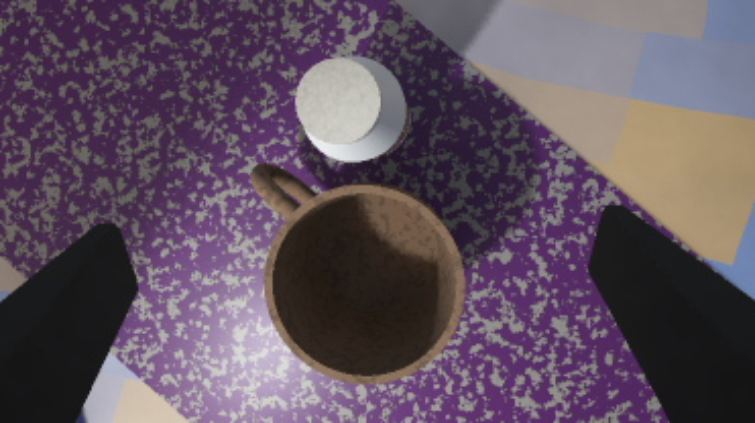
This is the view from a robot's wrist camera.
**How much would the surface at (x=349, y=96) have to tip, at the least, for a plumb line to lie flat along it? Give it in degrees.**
90

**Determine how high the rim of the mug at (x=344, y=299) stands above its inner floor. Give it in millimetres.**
72

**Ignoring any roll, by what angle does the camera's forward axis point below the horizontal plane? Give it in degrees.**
81

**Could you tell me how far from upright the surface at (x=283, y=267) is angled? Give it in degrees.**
3

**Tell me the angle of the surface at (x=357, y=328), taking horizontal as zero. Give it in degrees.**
84

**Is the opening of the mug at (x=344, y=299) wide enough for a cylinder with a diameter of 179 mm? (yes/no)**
no

